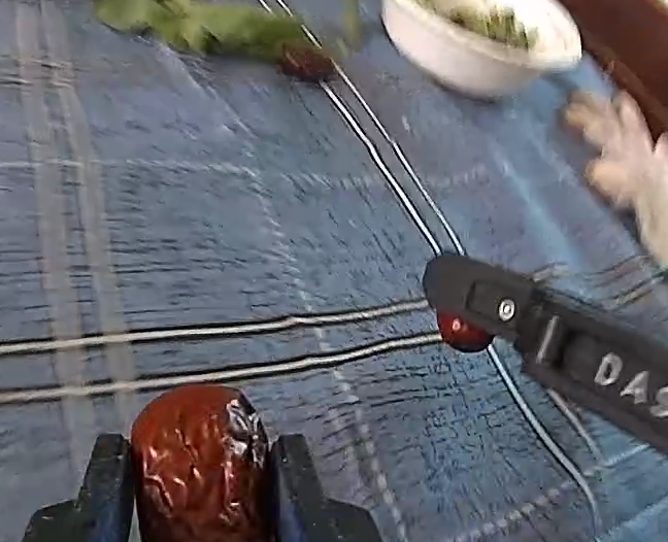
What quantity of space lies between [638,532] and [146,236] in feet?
0.699

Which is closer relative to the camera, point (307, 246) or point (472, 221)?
point (307, 246)

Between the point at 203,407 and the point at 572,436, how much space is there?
16.8cm

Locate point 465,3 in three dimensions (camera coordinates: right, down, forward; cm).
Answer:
(10.2, -19.2, 42.8)

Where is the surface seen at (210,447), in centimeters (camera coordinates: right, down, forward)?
(-2.1, 3.1, 10.6)

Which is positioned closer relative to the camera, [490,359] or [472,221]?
[490,359]

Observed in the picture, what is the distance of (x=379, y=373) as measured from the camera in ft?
0.685

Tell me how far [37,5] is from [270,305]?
21.5cm

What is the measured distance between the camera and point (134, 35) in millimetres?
295

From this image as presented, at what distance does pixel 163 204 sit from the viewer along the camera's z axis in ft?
0.725

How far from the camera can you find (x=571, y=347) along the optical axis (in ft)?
0.399

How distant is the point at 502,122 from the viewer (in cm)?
37.8

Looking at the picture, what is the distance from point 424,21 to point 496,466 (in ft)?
0.829

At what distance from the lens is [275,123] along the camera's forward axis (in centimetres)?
28.2

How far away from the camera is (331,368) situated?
204 millimetres

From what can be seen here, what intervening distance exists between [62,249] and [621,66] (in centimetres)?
80.6

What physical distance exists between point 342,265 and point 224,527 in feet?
0.479

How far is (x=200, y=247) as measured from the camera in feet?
0.704

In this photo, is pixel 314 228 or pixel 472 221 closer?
pixel 314 228

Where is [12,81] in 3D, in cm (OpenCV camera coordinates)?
(-13.3, -8.3, 23.7)

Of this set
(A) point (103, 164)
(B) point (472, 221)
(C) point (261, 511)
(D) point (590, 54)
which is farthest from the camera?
(D) point (590, 54)

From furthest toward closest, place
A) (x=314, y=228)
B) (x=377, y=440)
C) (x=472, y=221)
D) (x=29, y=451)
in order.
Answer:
(x=472, y=221)
(x=314, y=228)
(x=377, y=440)
(x=29, y=451)

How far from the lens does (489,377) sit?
230 millimetres
